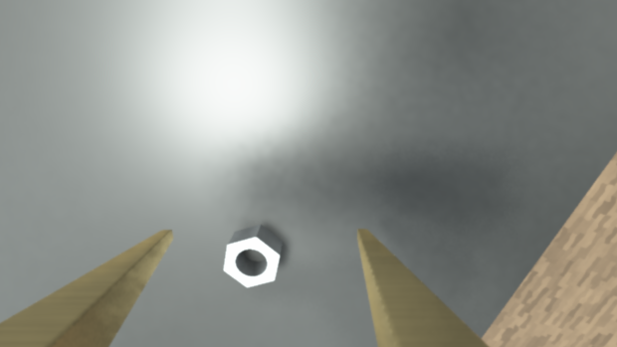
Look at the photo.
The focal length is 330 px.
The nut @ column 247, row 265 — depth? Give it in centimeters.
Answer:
The camera is 21.3 centimeters from the nut @ column 247, row 265.
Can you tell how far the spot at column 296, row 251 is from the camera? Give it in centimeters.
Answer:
21.7 centimeters, roughly.
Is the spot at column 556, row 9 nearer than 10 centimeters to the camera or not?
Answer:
no
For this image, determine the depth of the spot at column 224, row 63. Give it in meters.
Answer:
The camera is 0.181 meters from the spot at column 224, row 63.
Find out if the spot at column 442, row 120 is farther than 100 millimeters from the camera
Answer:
yes
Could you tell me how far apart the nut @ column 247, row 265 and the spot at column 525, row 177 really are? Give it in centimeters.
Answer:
Close to 18.1 centimeters.
